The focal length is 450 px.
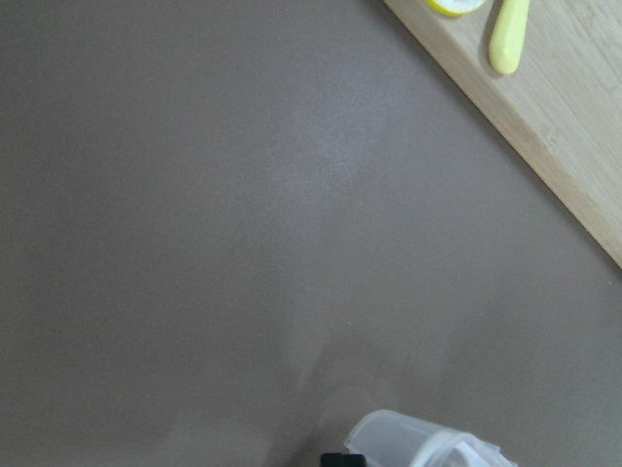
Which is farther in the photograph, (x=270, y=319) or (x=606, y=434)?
(x=606, y=434)

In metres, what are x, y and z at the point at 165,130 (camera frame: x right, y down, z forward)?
(-0.053, -0.038, 0.164)

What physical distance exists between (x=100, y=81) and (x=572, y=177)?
0.26 meters

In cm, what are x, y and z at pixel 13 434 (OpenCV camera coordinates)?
(-8.7, 5.8, 13.1)

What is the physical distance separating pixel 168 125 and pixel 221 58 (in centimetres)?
3.7

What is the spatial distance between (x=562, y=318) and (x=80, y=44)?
295mm

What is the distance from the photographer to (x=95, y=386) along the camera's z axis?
0.473 ft

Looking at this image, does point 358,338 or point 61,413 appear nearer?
point 61,413

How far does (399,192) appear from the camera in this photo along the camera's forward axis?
22.2cm

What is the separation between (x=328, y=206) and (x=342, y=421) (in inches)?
3.61

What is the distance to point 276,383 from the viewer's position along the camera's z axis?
0.18m

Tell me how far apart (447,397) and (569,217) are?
0.519ft

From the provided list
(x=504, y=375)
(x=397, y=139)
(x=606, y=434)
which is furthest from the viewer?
(x=606, y=434)

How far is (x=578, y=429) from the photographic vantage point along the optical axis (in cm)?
28.3

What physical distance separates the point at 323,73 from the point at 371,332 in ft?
0.39

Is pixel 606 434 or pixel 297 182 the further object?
pixel 606 434

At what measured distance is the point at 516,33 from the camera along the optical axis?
244 mm

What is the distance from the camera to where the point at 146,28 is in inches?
6.47

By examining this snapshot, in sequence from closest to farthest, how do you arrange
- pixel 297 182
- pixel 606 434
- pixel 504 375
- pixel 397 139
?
pixel 297 182 < pixel 397 139 < pixel 504 375 < pixel 606 434

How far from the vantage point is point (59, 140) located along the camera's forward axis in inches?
5.74

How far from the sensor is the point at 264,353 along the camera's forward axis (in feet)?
0.58

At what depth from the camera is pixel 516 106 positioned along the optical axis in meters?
0.25

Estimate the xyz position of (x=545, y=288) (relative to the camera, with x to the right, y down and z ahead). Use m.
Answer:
(0.145, 0.032, 0.279)
